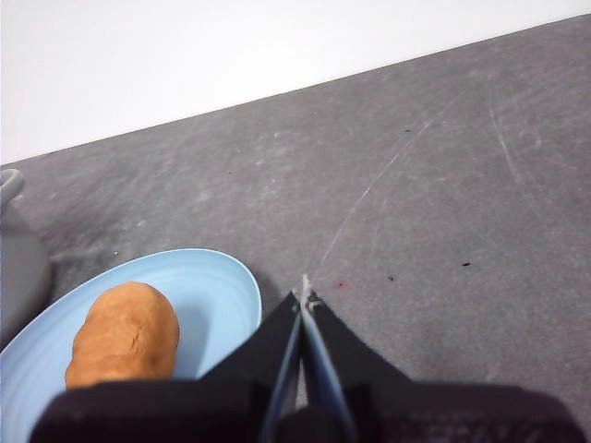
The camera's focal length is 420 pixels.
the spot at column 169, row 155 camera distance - 25.2 in
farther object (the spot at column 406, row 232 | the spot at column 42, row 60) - the spot at column 42, row 60
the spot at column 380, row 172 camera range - 16.9 in
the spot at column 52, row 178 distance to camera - 27.2 in
